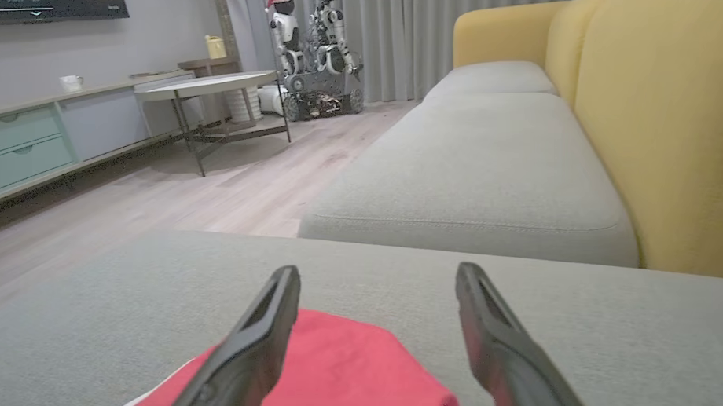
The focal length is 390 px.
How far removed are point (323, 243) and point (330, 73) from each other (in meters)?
3.225

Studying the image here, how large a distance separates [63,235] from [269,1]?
2848 millimetres

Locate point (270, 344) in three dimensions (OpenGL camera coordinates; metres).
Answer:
(-0.020, -0.031, -0.082)

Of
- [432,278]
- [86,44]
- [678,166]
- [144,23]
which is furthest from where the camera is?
[144,23]

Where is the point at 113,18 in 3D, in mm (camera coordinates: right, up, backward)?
(-1554, 1154, -2556)

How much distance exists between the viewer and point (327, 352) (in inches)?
9.17

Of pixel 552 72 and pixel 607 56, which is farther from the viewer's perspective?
pixel 552 72

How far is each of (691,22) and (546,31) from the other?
2.213m

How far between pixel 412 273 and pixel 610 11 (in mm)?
1017

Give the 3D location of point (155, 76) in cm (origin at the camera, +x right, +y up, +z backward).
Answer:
(-134.5, 82.0, -264.3)

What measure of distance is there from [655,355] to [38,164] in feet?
8.212

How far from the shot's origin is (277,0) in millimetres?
3651

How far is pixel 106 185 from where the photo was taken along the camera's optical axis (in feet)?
7.509

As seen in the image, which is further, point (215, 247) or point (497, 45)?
point (497, 45)

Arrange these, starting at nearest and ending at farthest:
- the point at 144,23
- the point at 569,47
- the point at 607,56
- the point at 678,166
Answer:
the point at 678,166 → the point at 607,56 → the point at 569,47 → the point at 144,23

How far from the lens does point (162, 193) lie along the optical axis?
6.633ft

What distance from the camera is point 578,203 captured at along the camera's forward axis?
23.54 inches

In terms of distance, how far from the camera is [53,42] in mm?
2255

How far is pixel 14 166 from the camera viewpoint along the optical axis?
185.4 cm

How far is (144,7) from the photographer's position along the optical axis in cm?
282.8

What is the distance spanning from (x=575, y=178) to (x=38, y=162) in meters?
2.363

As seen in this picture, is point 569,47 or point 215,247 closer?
point 215,247

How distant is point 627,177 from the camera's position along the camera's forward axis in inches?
26.24
